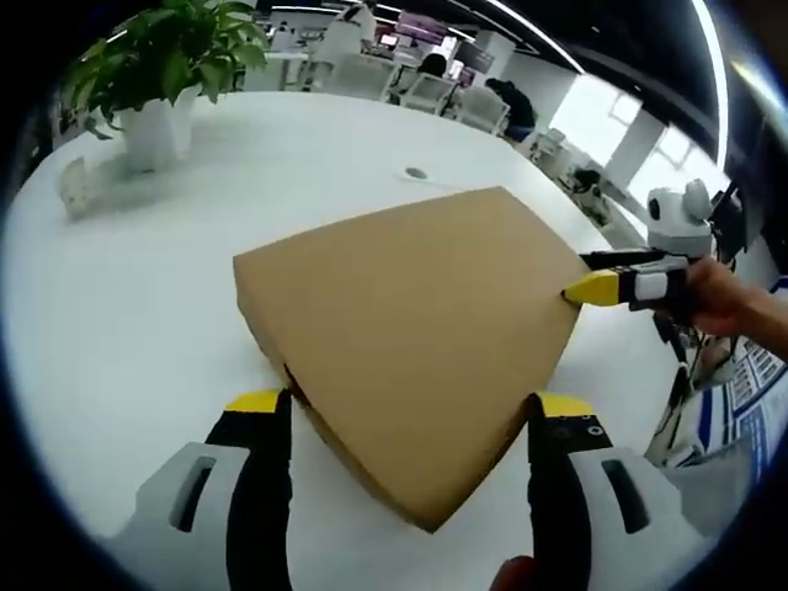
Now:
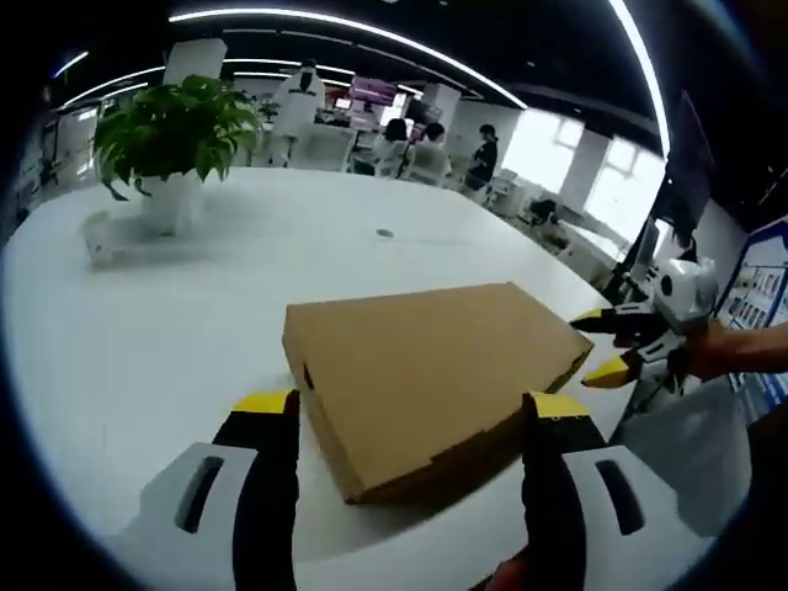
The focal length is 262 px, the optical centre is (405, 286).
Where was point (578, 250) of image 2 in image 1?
[617, 230]
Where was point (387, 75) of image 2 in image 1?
[438, 17]
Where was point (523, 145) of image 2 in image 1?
[575, 110]
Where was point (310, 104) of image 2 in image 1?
[354, 33]
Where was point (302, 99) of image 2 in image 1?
[345, 28]
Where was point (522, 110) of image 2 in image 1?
[578, 73]
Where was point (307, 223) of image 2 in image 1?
[317, 153]
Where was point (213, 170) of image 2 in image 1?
[227, 96]
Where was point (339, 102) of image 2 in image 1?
[385, 38]
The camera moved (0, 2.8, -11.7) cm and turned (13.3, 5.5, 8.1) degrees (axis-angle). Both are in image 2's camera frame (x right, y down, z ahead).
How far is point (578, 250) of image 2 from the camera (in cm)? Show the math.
Match in image 1: (617, 230)
Lens distortion: too large to triangulate
Estimated depth ≈ 226.6 cm
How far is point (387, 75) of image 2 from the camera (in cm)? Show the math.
Match in image 1: (438, 17)
Lens distortion: too large to triangulate
Estimated depth ≈ 533.4 cm
